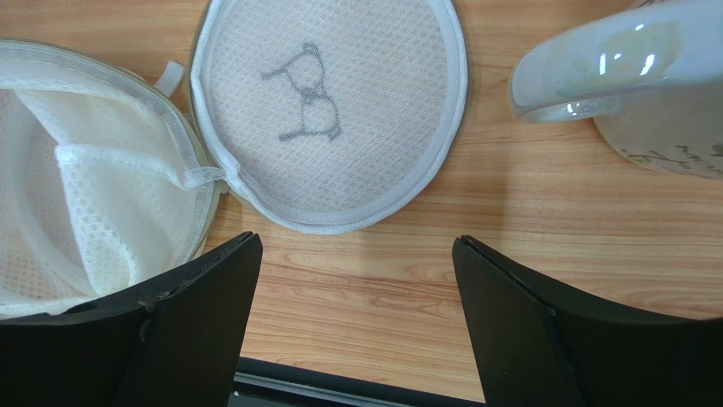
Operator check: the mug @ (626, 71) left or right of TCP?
right
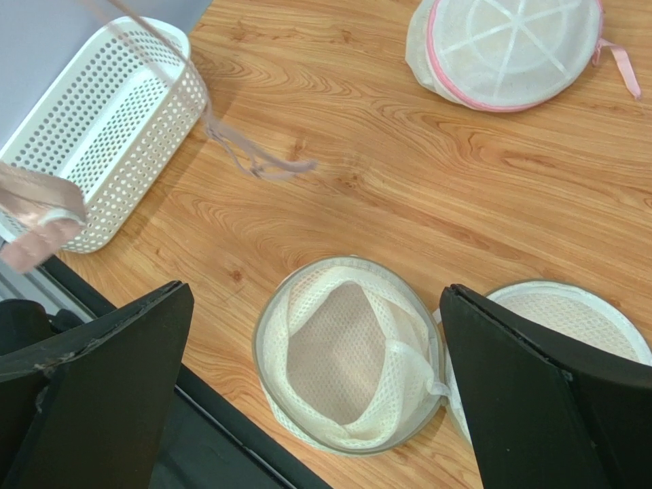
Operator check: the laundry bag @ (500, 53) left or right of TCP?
right
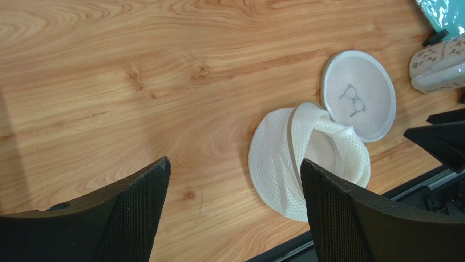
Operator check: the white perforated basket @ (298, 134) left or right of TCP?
right
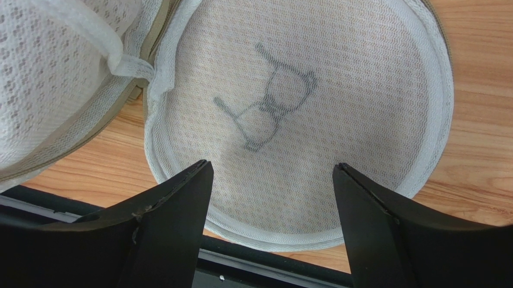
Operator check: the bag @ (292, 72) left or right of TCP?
right
